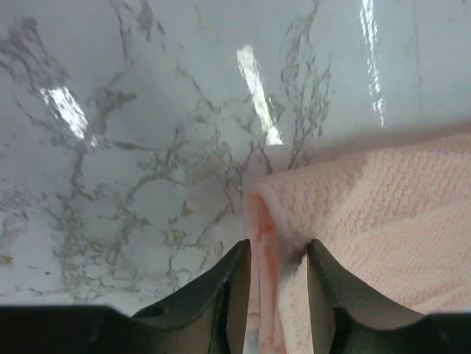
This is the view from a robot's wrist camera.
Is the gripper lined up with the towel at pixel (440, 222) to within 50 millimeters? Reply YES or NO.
NO
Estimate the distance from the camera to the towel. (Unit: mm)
193 millimeters
